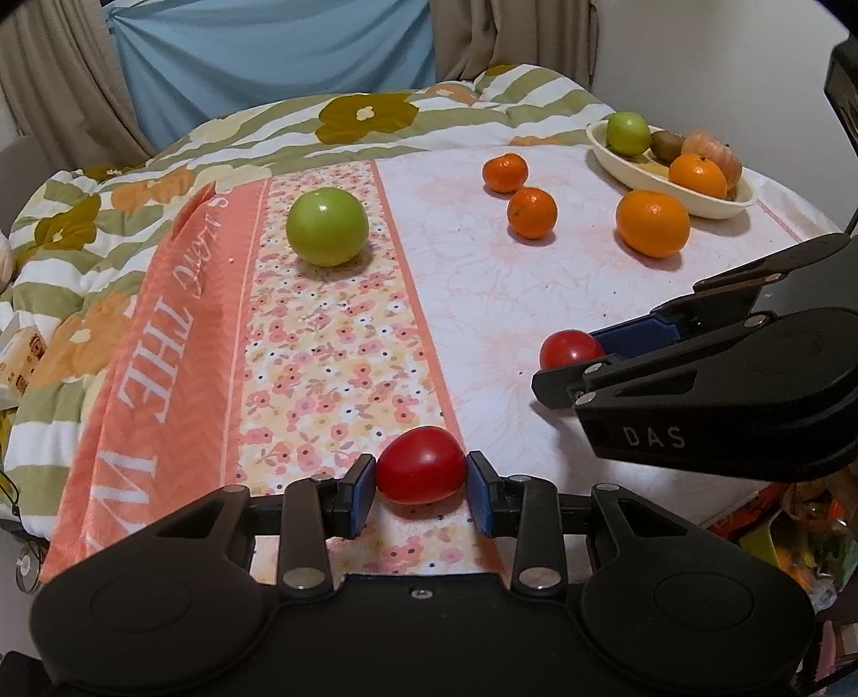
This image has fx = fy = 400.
Which side of the kiwi is the midpoint between the kiwi and the green fruit near (326, 223), left or right?
Answer:
Left
Ranking the objects by how close they appear to the image's bottom edge, closest first, does the small red tomato near (421, 468) rank above the kiwi?
Answer:
Yes
If a scanner read the photo column by column starting from the left, which would it reach first: the green fruit near (326, 223) or the kiwi?
Answer:
The green fruit
If you ran a tape measure from the lens to each object, which of the kiwi or the small red tomato near (421, 468) would give the larger reading?
Answer:
The kiwi
Which border of the image, right or left, is nearer to the cream plate near (638, 172)?
Answer:
Right
